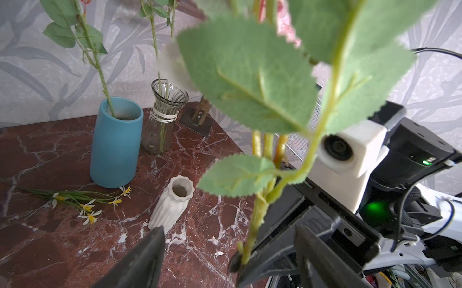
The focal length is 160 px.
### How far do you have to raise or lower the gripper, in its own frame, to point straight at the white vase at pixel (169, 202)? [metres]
down: 0.150 m

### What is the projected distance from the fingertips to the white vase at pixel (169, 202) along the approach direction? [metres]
0.170 m

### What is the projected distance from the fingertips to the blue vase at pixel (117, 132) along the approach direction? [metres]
0.223 m

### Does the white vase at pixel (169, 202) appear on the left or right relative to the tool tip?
left

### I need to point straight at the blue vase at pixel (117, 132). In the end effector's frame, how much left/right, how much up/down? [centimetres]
left: 21.5 cm, down: 3.5 cm

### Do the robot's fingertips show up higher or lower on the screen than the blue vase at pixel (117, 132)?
lower

